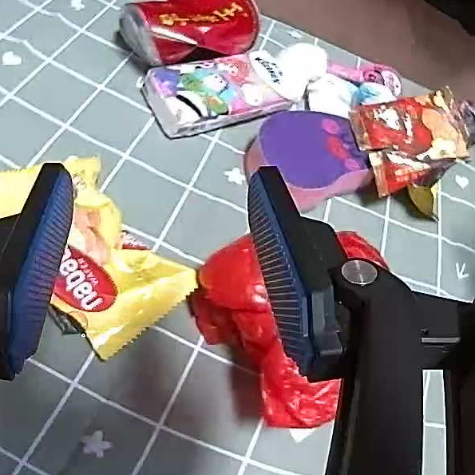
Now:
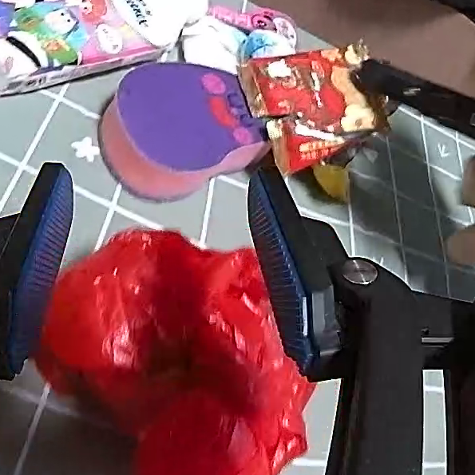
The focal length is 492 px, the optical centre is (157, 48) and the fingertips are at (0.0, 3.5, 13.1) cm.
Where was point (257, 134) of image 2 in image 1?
[362, 163]
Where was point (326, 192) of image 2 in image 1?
[420, 210]
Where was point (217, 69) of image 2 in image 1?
[334, 115]
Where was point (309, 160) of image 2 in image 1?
[402, 183]
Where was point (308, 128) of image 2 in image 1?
[401, 157]
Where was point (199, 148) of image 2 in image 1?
[316, 174]
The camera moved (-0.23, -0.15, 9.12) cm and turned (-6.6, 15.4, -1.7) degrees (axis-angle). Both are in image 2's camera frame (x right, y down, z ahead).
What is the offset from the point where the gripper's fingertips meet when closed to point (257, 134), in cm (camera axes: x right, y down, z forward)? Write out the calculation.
Match in image 1: (362, 163)
Lens distortion: too large to triangulate
Estimated depth ≈ 25.8 cm
Right of the camera ≈ 5.4 cm
Down from the camera ≈ 4.6 cm
Offset = (right, down, depth) - fingertips = (5.4, 4.6, 25.8) - (0.0, 3.5, 13.1) = (5.4, 1.1, 12.7) cm
Between the fingers? no
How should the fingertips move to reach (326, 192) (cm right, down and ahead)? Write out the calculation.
Match in image 1: (420, 210)
Lens distortion: too large to triangulate
Estimated depth ≈ 27.7 cm
Right of the camera ≈ 10.3 cm
Down from the camera ≈ 8.8 cm
Offset = (right, down, depth) - fingertips = (10.3, 8.8, 27.7) - (0.0, 3.5, 13.1) = (10.3, 5.3, 14.6) cm
Between the fingers? no
